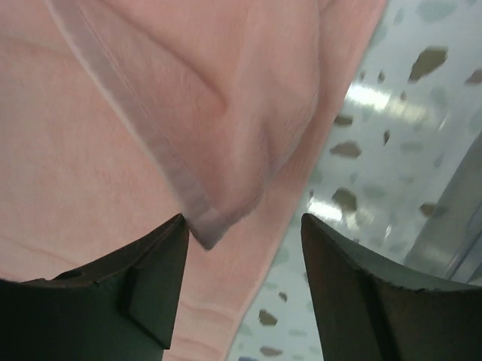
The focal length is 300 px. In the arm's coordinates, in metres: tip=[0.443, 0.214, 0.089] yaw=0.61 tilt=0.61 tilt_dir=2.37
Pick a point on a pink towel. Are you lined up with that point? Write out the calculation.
Pink towel: at (228, 90)
Spot straight below the gripper: (258, 181)
Error right in the image ≈ -0.020 m
Error up in the image ≈ 0.064 m
Image right, in the arm's axes = (cos(yaw), sin(yaw)) = (cos(0.61), sin(0.61)) = (0.820, 0.573)
Image up, in the arm's axes = (-sin(yaw), cos(yaw)) = (-0.573, 0.820)
Move = error right · image right + error up · image up = -0.020 · (0.820, 0.573) + 0.064 · (-0.573, 0.820) = (-0.053, 0.041) m
New position = tip + move = (0.443, 0.214) + (-0.053, 0.041) = (0.390, 0.255) m
Length of the move = √((-0.053)² + 0.041²) = 0.067 m
Lined up (within 0.02 m)? 0.067 ≥ 0.02, so no
